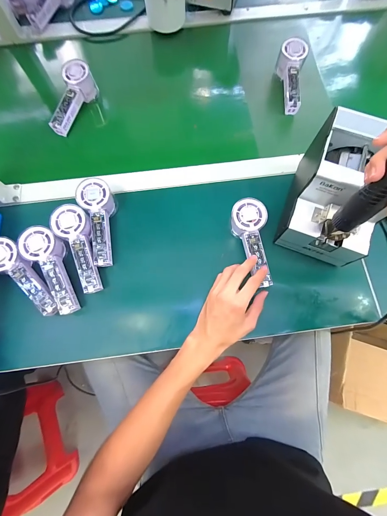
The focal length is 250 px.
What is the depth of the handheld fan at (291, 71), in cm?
55.3
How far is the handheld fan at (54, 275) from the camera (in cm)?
41.4
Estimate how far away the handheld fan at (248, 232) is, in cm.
42.9
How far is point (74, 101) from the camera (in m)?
0.514
